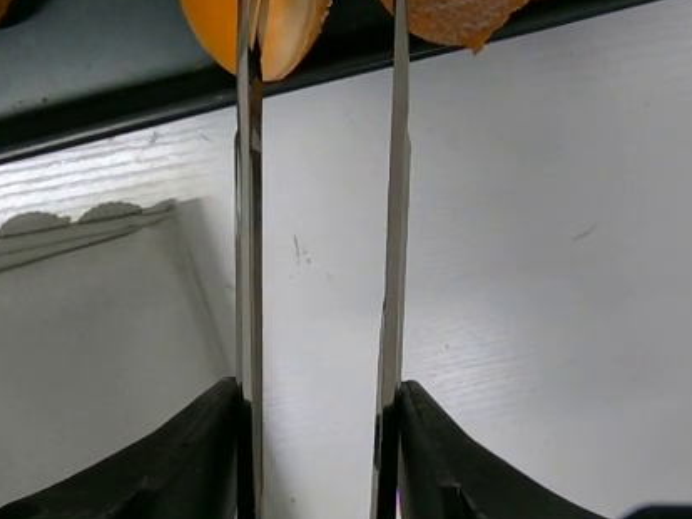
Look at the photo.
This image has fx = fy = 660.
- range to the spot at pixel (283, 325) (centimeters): 29
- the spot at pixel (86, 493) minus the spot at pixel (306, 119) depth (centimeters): -18
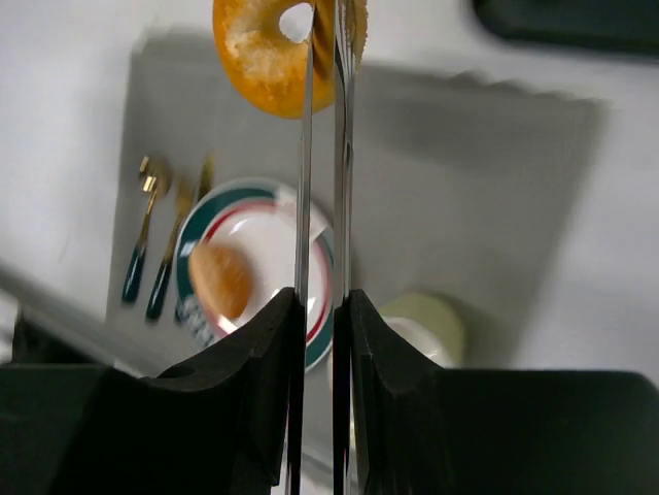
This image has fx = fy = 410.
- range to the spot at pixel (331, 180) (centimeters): 38
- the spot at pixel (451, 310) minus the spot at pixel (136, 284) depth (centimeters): -15
